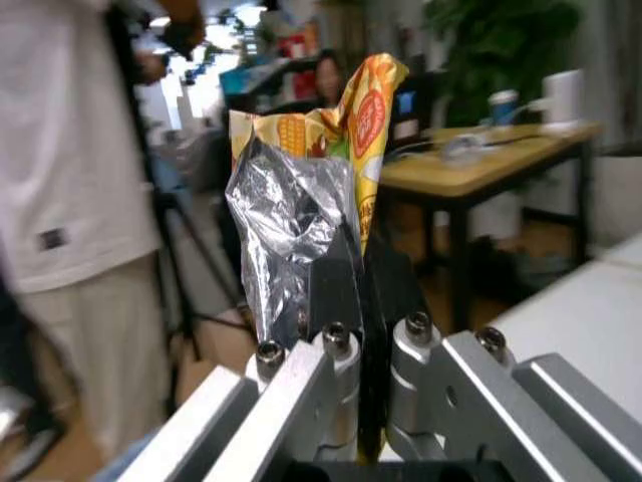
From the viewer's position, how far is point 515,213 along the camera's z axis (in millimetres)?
2398

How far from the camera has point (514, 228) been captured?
2419 millimetres

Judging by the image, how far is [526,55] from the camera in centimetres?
202.5

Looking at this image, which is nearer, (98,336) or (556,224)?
(98,336)

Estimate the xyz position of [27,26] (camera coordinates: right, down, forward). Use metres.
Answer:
(-0.564, -0.309, 0.618)

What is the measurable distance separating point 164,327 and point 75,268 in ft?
0.78

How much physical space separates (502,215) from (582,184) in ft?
3.75

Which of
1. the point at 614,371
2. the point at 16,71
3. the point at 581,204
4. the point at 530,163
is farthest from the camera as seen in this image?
the point at 581,204

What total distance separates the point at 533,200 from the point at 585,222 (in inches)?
54.15

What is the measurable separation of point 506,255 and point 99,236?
1.95 metres

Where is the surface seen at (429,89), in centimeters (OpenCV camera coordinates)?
(48.4, -50.5, 143.7)

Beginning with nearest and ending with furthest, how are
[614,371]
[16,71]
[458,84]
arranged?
[614,371]
[16,71]
[458,84]

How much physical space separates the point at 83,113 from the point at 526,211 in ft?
9.53

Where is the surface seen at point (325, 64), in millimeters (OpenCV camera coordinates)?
(32, -844, 2065)

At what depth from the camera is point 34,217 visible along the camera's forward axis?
672mm

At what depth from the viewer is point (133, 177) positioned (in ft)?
2.44

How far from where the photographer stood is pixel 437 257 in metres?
2.28

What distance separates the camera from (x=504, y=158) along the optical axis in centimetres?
110.7

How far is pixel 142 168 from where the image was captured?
0.78 m

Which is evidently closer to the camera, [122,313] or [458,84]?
[122,313]

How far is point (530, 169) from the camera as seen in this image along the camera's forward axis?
108.7cm

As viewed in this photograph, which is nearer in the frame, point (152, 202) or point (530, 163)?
point (152, 202)

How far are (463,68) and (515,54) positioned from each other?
308 mm
